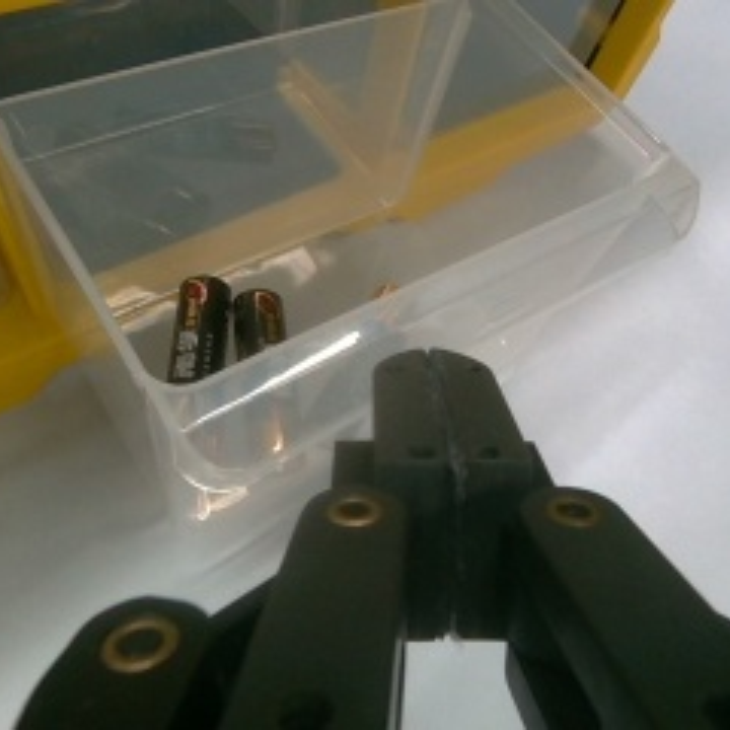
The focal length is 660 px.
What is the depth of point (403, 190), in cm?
23.3
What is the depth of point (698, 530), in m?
0.212
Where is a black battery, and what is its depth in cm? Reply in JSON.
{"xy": [257, 305], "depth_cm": 18.0}
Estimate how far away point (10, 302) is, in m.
0.177
